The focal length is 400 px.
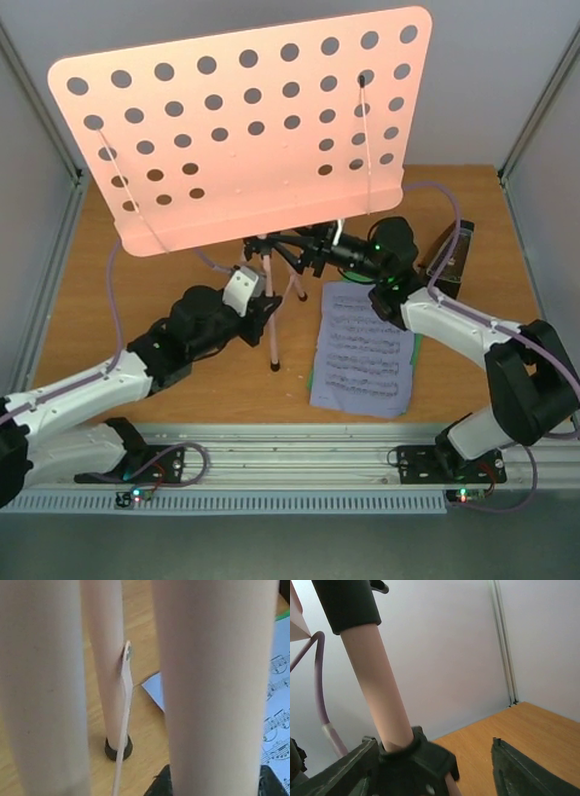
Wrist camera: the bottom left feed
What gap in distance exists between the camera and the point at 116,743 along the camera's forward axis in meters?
0.291

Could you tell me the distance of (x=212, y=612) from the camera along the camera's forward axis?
47 millimetres

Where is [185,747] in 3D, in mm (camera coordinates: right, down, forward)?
(6, 9, 61)

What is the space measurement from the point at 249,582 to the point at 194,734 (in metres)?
0.024

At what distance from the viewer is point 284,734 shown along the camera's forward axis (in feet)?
1.067

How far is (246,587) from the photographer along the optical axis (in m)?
0.045

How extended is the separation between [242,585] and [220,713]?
0.061 feet

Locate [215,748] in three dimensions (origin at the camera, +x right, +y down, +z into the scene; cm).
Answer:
(1.0, 0.9, 5.9)

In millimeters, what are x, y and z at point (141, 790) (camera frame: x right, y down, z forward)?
(-1, 72, 298)

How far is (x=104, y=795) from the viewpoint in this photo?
29.5 cm

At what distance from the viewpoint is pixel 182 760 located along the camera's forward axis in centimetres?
6.3

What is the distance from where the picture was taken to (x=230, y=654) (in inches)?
1.98

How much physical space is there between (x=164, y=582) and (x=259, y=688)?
20mm

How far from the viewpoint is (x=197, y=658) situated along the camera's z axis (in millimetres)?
51

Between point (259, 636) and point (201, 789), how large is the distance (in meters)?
0.027

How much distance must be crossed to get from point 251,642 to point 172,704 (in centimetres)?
1.5

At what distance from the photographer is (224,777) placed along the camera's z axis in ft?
0.205
